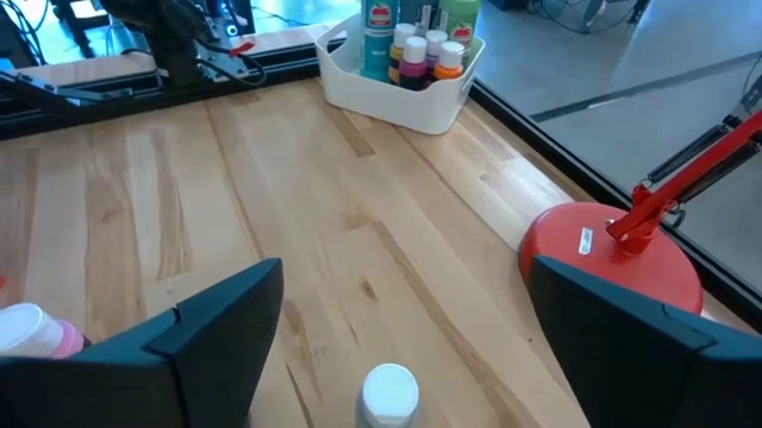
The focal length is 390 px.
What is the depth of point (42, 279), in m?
0.327
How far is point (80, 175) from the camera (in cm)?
41.8
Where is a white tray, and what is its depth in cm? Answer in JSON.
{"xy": [422, 111], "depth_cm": 46.9}
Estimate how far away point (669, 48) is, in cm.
274.2
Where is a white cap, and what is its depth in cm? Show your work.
Pixel: (389, 386)
Edge pixels: (362, 395), (418, 395)
Span in pixels = 418 - 362 = 56 px
True span ≈ 2.6 cm
Depth = focal length · true span / span in pixels = 390 · 2.6 / 56 = 18.1 cm
